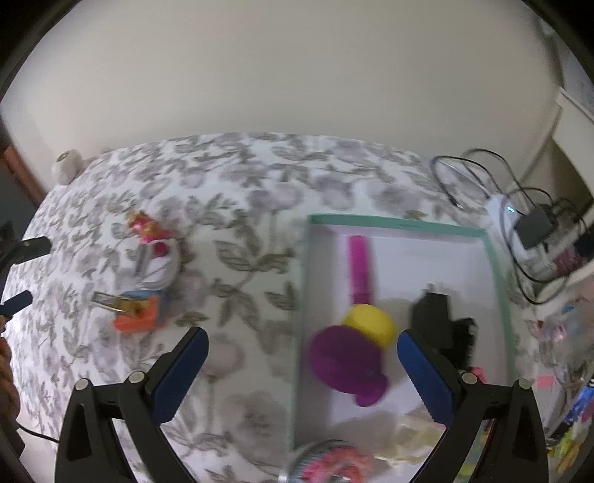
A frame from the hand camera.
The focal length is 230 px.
Which is the more distant of pixel (382,321) and pixel (345,175)? Pixel (345,175)
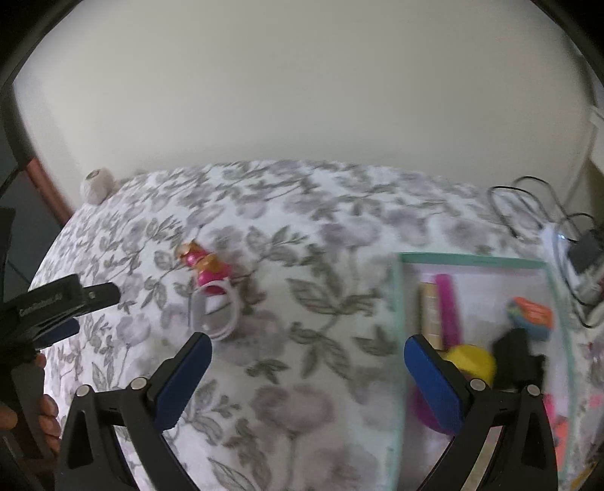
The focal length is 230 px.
Which is the more distant of pixel (163,124) and pixel (304,103)? Pixel (163,124)
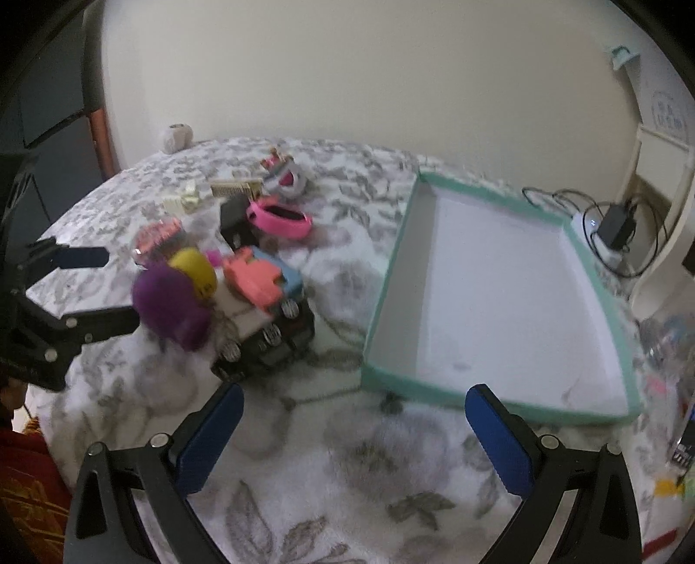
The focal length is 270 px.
Which is the more distant of pixel (577,305) and pixel (376,185)? Pixel (376,185)
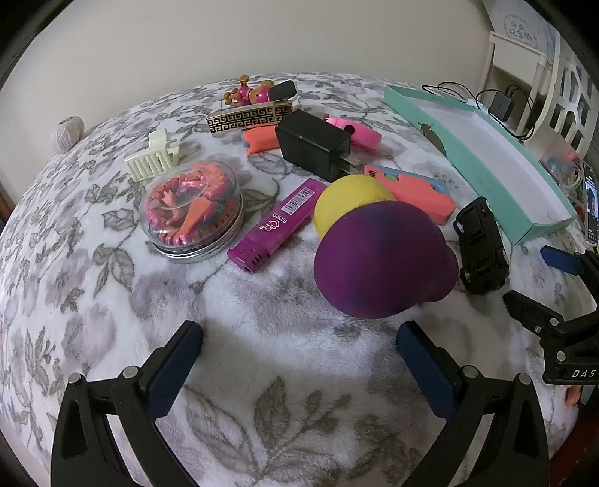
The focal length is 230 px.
Which is the more distant of pixel (260,198) and pixel (260,158)? Pixel (260,158)
